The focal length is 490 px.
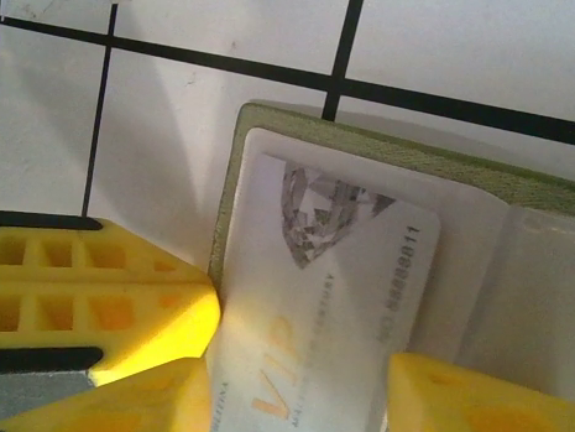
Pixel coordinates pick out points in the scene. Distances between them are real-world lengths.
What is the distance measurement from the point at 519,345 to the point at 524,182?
0.095 feet

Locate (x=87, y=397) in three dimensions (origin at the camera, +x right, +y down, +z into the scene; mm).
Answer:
(-31, 28, 75)

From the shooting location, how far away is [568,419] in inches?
2.56

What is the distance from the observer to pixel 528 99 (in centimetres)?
9.0

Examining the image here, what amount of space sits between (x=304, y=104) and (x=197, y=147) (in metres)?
0.040

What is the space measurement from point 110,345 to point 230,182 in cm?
5.3

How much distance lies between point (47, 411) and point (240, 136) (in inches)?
3.28

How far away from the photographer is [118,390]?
7.7 centimetres

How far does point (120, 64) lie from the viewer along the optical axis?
0.168 meters

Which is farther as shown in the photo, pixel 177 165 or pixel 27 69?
pixel 27 69

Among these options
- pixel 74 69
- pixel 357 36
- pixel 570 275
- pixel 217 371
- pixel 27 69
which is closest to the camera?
pixel 570 275

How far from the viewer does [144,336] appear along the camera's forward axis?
4.37 inches

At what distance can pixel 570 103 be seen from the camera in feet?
0.280

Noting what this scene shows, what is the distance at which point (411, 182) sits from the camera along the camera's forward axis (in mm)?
97

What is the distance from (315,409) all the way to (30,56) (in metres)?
0.191

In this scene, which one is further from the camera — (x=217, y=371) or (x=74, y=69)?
(x=74, y=69)

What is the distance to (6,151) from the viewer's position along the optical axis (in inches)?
8.95

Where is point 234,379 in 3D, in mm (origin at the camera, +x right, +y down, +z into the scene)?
(-14, 43, 131)

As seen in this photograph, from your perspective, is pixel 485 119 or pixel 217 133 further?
pixel 217 133

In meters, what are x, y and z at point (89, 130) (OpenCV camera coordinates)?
(-0.075, -0.032, 0.182)

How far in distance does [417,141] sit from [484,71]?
0.74 inches

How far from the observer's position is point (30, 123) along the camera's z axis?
211mm

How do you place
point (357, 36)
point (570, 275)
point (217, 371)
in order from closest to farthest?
1. point (570, 275)
2. point (357, 36)
3. point (217, 371)
